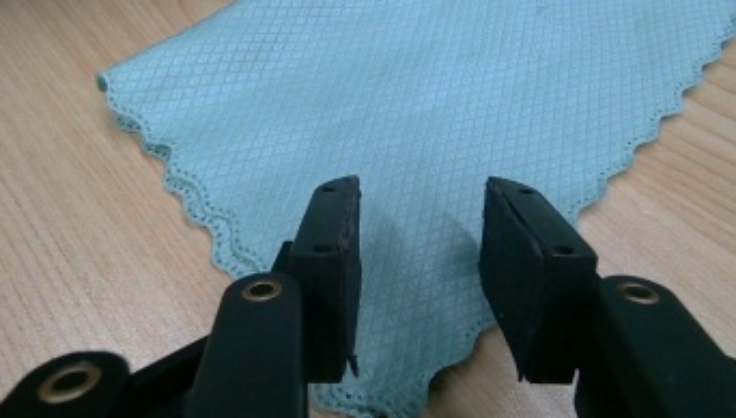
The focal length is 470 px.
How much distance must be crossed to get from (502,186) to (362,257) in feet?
0.107

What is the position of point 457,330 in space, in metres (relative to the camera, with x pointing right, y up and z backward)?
(0.018, -0.025, -0.094)

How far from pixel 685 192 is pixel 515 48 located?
65 millimetres

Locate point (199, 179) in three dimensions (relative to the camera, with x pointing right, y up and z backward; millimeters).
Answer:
(-45, 8, -125)

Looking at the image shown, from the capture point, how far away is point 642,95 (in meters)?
0.133

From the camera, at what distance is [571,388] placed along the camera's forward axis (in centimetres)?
9.6

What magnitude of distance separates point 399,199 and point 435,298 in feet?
0.107

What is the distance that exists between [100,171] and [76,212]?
0.043 feet

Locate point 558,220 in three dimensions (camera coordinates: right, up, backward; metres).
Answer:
(0.032, -0.002, -0.077)

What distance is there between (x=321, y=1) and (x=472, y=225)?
96 millimetres

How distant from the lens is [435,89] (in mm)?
138

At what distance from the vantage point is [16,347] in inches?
4.18

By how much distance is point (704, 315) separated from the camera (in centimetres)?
10.2

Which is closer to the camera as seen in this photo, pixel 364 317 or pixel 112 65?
pixel 364 317

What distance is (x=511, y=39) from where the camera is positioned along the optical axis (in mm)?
147

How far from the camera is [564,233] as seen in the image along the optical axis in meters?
0.073

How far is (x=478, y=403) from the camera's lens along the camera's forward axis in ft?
0.314

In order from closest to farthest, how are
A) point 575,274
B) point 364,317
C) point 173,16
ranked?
point 575,274 < point 364,317 < point 173,16

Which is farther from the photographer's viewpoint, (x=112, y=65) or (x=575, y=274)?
(x=112, y=65)

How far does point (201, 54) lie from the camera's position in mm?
142

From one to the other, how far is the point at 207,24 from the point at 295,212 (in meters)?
0.081

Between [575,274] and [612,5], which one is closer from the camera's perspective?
[575,274]

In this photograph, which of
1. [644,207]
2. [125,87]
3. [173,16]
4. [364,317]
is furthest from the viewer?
[173,16]
